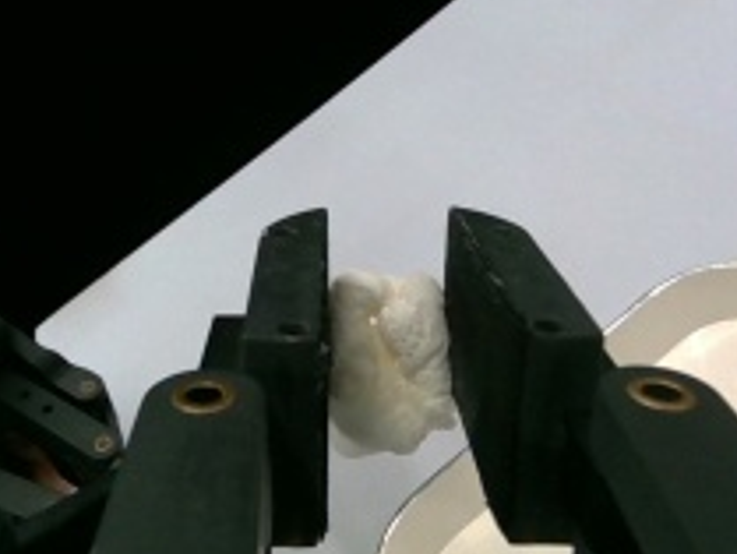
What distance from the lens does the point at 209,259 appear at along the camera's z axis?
457mm

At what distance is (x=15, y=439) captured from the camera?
0.821 feet

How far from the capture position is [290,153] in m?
0.500

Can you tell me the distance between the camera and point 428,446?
27.1 cm

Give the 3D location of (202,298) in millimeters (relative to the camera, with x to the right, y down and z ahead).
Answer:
(-93, 11, 426)

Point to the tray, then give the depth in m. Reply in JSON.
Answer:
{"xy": [707, 308], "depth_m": 0.239}

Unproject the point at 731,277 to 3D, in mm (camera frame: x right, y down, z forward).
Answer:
(106, 0, 232)

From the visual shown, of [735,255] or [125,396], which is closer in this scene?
[735,255]

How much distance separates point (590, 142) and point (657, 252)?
0.081 meters

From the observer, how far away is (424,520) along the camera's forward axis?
23.4cm

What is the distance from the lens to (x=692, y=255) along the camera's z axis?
267 mm

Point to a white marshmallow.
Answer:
[389, 361]

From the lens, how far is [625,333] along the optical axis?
239 millimetres

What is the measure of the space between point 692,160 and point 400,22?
0.979 m

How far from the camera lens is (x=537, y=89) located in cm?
39.3

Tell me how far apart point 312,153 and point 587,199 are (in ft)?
0.708

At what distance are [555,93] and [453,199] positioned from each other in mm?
77

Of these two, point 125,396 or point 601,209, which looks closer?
point 601,209

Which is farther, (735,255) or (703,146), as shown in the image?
(703,146)
